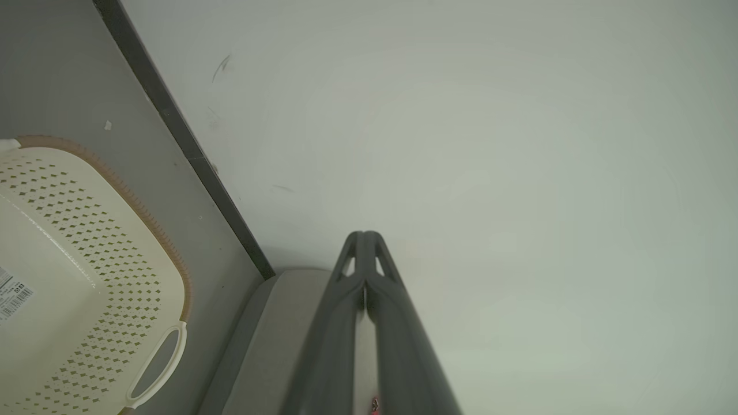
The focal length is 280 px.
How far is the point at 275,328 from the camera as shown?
1.846 feet

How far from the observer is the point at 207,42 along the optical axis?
0.43 meters

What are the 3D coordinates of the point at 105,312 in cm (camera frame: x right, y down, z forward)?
(-35.1, 15.1, 36.0)

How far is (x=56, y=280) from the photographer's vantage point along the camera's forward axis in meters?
0.36

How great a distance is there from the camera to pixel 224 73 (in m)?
0.47

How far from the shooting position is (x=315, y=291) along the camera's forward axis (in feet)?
2.04

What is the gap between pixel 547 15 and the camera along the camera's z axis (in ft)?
1.11

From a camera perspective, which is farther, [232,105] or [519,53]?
[232,105]

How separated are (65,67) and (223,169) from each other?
27.6 cm

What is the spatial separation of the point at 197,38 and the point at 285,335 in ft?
1.78

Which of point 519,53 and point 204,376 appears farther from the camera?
point 204,376

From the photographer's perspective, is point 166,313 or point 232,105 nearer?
point 166,313

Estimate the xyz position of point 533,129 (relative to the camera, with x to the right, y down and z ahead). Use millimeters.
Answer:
(247, -106, 420)

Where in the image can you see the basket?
(74, 277)

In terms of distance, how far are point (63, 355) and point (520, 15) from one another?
702 millimetres

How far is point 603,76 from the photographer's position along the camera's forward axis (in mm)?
366

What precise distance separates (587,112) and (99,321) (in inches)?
28.57

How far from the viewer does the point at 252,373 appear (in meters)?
0.51
